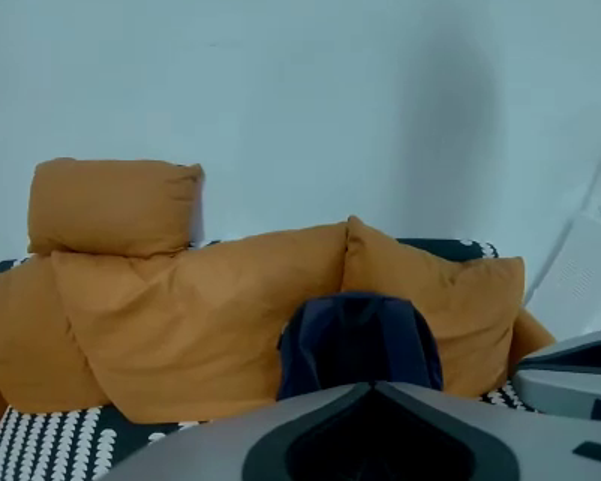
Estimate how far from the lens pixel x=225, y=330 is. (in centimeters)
Close to 36.4 cm.
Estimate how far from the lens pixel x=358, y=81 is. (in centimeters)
Close to 42.8 cm.
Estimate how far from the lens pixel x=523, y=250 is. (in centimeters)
Close to 60.4 cm.
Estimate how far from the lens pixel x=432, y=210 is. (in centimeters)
Close to 54.1 cm.
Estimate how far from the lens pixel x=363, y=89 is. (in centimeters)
Close to 43.4 cm.
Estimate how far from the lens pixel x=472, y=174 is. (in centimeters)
Close to 50.1 cm.
